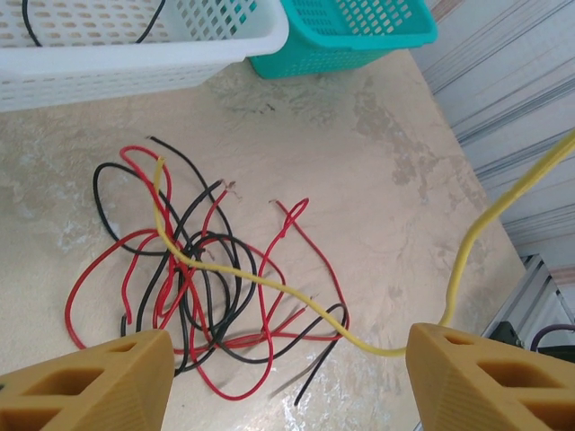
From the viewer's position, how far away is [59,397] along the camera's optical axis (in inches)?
2.40

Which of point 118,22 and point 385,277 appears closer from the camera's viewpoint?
point 118,22

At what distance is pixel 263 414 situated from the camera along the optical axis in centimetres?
28.1

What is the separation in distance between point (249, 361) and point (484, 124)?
1.959ft

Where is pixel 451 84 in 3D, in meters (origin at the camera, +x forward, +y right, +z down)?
(0.651, 0.314, -0.241)

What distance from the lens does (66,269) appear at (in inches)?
9.45

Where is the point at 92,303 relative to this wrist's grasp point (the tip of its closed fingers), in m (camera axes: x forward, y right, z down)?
(0.148, -0.134, 0.028)

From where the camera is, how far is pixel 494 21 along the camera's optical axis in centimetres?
57.2

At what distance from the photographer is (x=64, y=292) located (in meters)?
0.235

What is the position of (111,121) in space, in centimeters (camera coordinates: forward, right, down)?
(29.0, -14.3, -7.6)

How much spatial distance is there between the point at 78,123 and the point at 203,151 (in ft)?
0.338

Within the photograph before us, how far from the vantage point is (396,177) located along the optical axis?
0.477m

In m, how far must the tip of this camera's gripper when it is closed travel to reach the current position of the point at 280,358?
0.230

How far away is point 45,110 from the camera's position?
0.265 meters

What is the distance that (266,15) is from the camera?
284mm

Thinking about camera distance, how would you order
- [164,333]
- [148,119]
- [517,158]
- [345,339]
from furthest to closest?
[517,158] > [345,339] > [148,119] > [164,333]

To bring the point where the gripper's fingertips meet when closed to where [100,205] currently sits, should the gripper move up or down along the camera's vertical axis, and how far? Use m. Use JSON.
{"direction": "up", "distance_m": 0.040}

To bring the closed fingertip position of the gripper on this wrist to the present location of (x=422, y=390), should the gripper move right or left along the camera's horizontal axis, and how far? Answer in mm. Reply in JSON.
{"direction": "right", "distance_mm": 33}

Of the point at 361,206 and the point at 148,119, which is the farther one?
the point at 361,206

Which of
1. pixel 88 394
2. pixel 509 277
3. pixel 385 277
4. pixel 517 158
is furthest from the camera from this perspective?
pixel 517 158

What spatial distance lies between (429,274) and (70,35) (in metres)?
0.459

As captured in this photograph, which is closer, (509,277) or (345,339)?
(345,339)

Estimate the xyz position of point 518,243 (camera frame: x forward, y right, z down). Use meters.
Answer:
(0.655, 0.444, 0.058)

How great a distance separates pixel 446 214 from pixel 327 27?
1.052ft

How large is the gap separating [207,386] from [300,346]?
3.60 inches

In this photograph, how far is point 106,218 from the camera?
264mm

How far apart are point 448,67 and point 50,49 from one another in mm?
660
